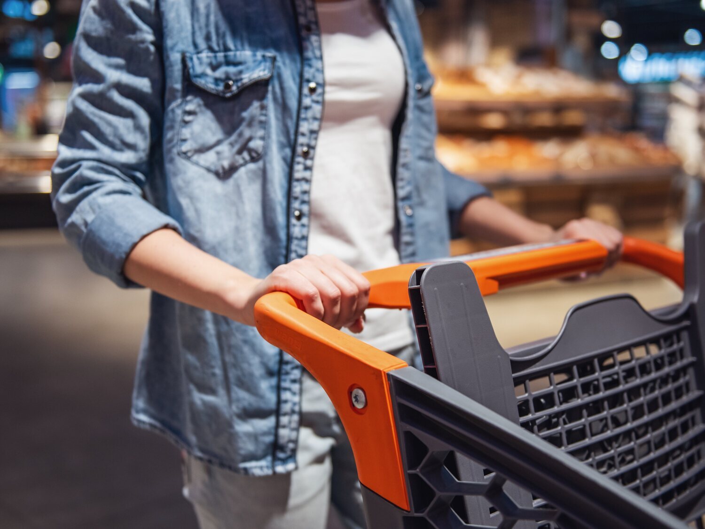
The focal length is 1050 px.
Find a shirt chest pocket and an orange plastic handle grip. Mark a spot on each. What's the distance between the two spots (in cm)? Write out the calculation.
Shirt chest pocket: at (225, 110), depth ≈ 131.4 cm
Orange plastic handle grip: at (374, 364), depth ≈ 95.7 cm
Gap across the image ≈ 33.6 cm
Depth gap = 131.4 − 95.7 = 35.7 cm
Distance = √(gap across the image² + depth gap²) = √(33.6² + 35.7²) = 49.0 cm
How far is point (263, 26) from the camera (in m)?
1.319
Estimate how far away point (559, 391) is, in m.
1.091
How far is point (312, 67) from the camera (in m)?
1.325
